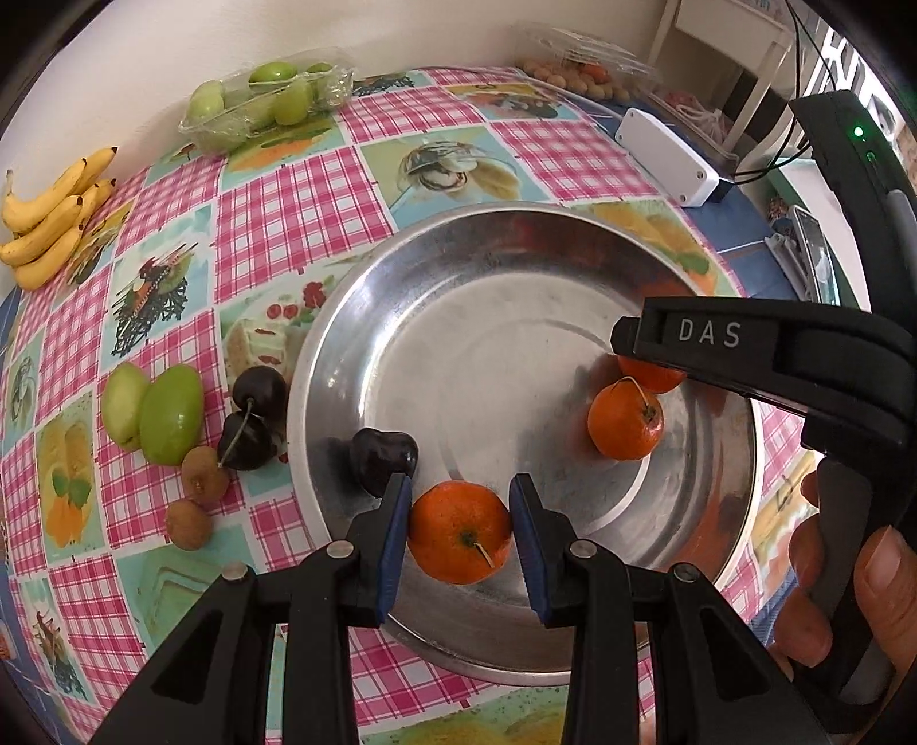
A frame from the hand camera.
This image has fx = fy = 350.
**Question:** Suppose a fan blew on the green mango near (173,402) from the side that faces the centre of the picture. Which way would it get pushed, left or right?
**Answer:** left

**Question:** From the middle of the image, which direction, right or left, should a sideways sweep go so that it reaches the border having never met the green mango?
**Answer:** right

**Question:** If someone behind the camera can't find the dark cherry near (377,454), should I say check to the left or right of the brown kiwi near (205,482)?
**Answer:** right

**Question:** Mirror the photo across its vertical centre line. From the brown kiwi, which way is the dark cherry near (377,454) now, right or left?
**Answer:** left

